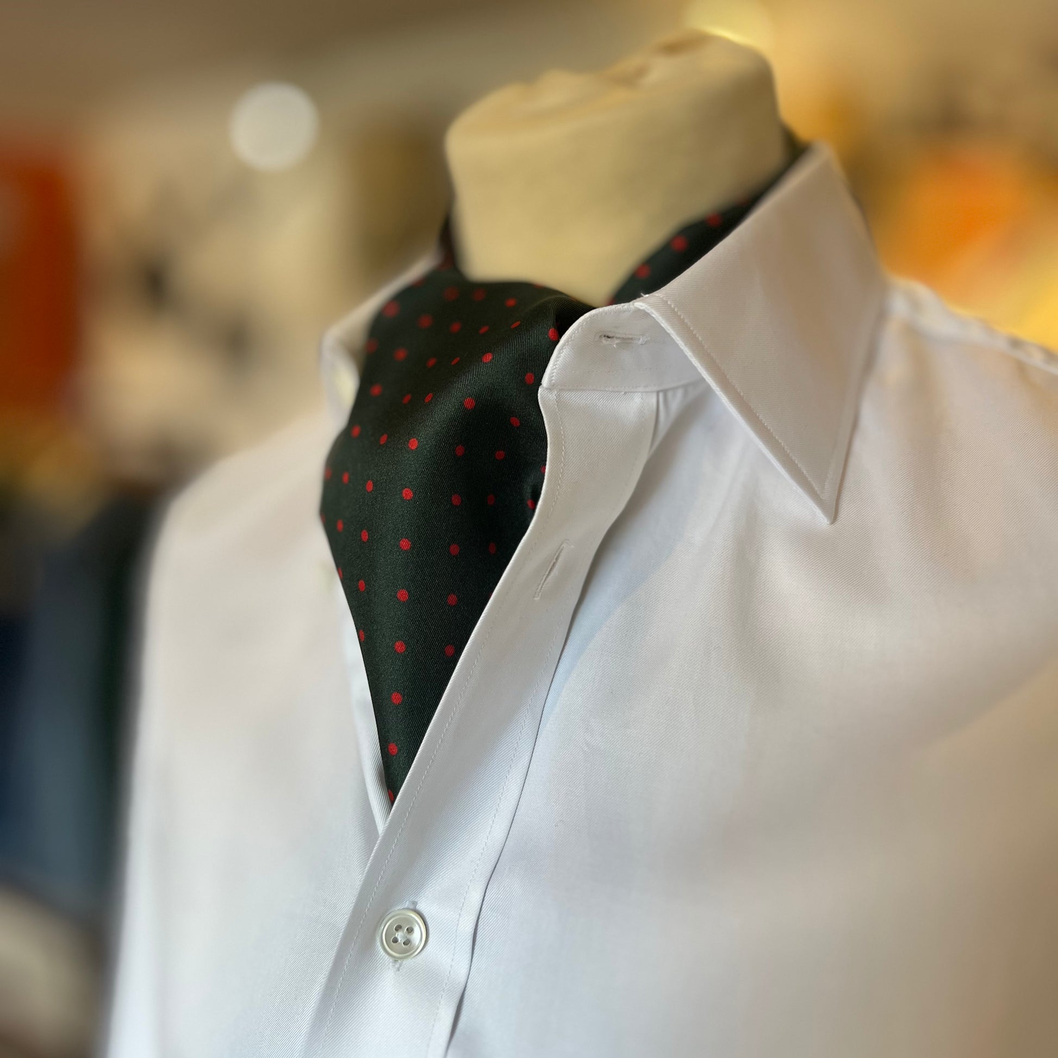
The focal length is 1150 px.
> Distance of the cream colored mannequin bust @ (610, 162) from the lens? (in inches) Answer in JSON.
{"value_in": 13.4}
> How far is the cream colored mannequin bust @ (610, 162) away from the shirt collar @ (748, 322)? (in inches) Answer in JSON.
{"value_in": 2.5}
